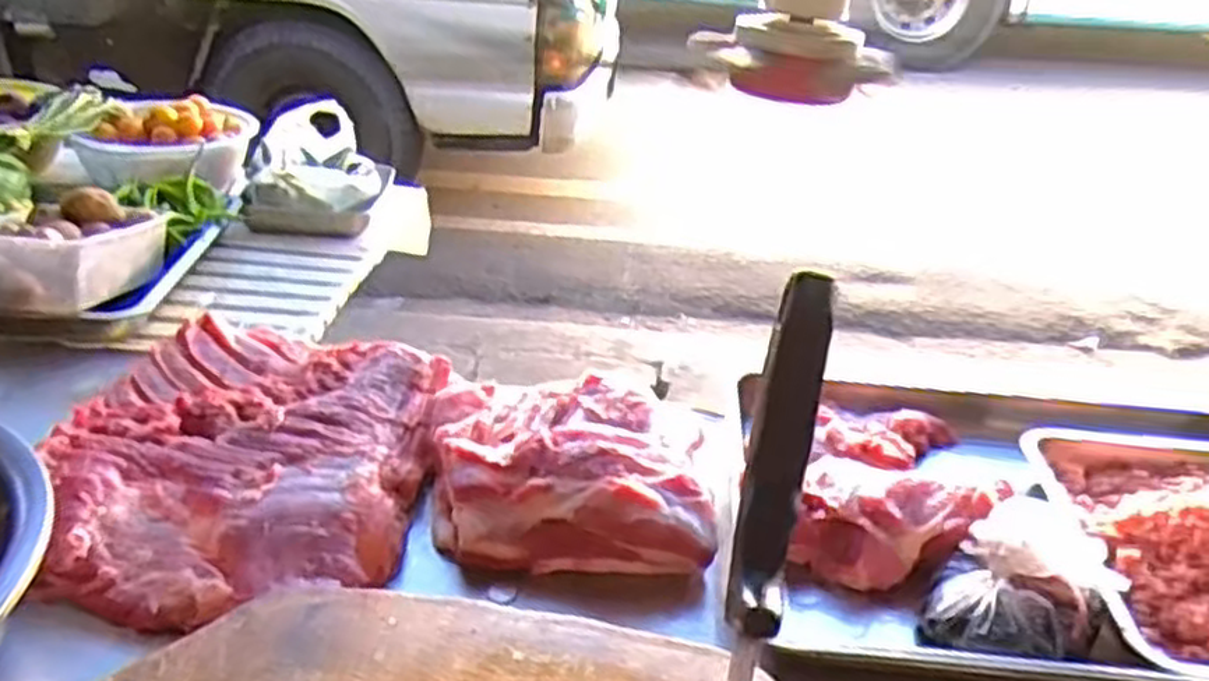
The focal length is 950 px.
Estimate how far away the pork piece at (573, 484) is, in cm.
82.7
